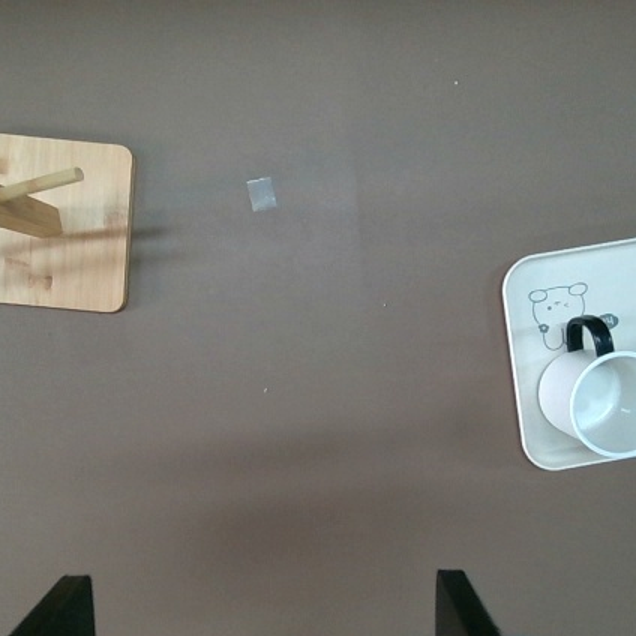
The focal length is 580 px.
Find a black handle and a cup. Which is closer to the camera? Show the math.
Black handle: pixel (597, 329), depth ≈ 51.7 cm
Cup: pixel (611, 398), depth ≈ 59.1 cm
Depths: 51.7 < 59.1
Closer to the camera: black handle
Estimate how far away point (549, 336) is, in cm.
58.2
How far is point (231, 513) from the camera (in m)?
0.597
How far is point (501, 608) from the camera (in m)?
0.611
